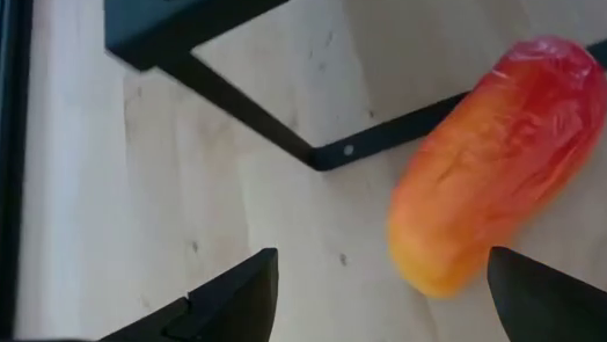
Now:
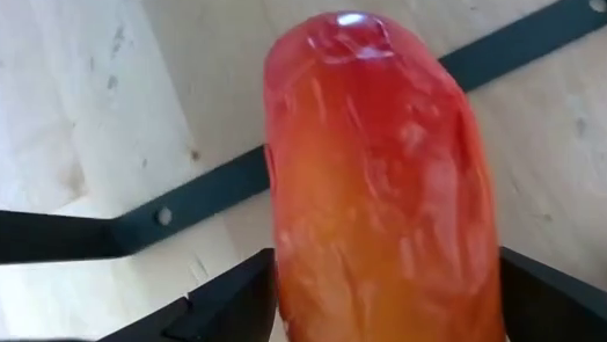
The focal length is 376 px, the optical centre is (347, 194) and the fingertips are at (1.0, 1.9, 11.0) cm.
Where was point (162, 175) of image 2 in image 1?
[349, 125]
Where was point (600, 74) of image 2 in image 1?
out of view
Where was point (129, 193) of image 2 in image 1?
[327, 134]
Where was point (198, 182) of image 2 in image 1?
[373, 130]
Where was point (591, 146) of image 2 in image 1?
out of view
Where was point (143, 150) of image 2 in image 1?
[337, 108]
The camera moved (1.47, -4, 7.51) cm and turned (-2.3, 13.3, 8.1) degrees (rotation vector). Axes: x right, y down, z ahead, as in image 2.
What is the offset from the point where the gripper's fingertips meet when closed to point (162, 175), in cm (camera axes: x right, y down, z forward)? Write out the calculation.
In image 1: (349, 125)
Lens distortion: small
With the camera's turn undone = (349, 125) rotated by (2.3, -13.3, -8.1) degrees = (249, 114)
Disparity in x = 249 - 162 = 87 px
Pixels from centre = 249 - 347 = -98 px
Depth = (focal length × move right - pixels from centre × move ahead) / disparity = (376 × 1.47 - (-98) × 7.51) / 87 = (552.72 - (-735.98)) / 87 = 1288.7 / 87 = 14.8 cm
Right of the camera = (x - centre x) × depth / focal length = (162 - 347) × 14.8 / 376 = -7.3 cm
Down from the camera = (y - centre y) × depth / focal length = (175 - 194) × 14.8 / 376 = -0.7 cm
From the fingertips = (right, down, depth) - fingertips = (-7.3, -0.7, 14.8) - (1.0, 1.9, 11.0) = (-8.3, -2.6, 3.8) cm
Between the fingers? no
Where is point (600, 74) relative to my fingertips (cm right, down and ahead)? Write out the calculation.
In image 1: out of view, so can't triangulate
Estimated depth ≈ 12.8 cm
Right of the camera = (x - centre x) × depth / focal length = (600 - 347) × 12.8 / 376 = 8.6 cm
Down from the camera = (y - centre y) × depth / focal length = (74 - 194) × 12.8 / 376 = -4.1 cm
From the fingertips = (right, down, depth) - fingertips = (8.6, -4.1, 12.8) - (1.0, 1.9, 11.0) = (7.6, -6.0, 1.8) cm
Between the fingers? no
